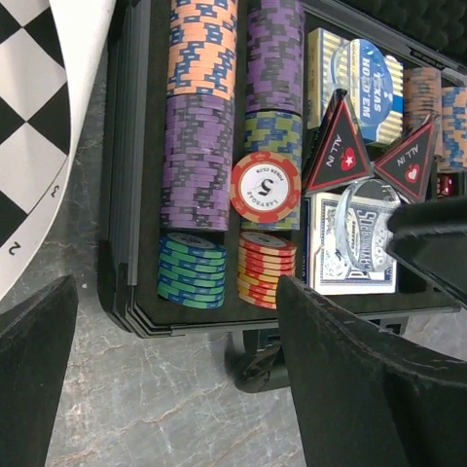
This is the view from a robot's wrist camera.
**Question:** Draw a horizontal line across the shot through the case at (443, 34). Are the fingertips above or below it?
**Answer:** below

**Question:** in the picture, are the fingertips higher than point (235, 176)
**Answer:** no

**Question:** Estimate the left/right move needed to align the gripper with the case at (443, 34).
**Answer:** right: 23 centimeters

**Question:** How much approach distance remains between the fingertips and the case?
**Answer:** 28 centimeters

